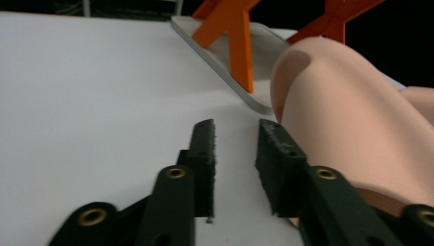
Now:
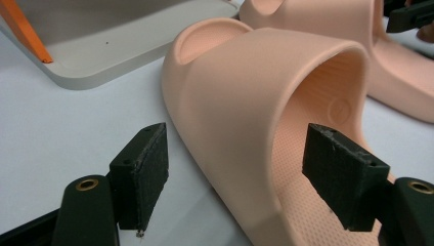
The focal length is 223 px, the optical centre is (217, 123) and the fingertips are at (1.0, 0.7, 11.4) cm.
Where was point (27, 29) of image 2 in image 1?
[250, 72]
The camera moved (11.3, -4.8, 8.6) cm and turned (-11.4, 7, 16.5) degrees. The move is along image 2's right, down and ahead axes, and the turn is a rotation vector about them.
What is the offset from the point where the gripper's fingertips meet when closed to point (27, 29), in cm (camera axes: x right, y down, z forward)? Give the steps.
Match in image 1: (250, 72)
Lens distortion: small
Corrected for the turn = (250, 72) rotated by (11.4, -7, -16.5) degrees = (201, 20)
Parallax in x = 201 - 27 = 174 px
Pixels from centre = 201 - 217 = -16 px
Depth = (focal length * move right - pixels from centre * move ahead) / parallax = (223 * 11.3 - (-16) * 8.6) / 174 = (2519.9 - (-137.6)) / 174 = 2657.5 / 174 = 15.3 cm
Right of the camera ≈ -13.2 cm
Down from the camera ≈ -6.5 cm
From the fingertips = (right, down, depth) - fingertips = (-13.2, -6.5, 15.3) - (1.0, 0.7, 11.4) = (-14.2, -7.2, 3.9) cm
Between the fingers? no
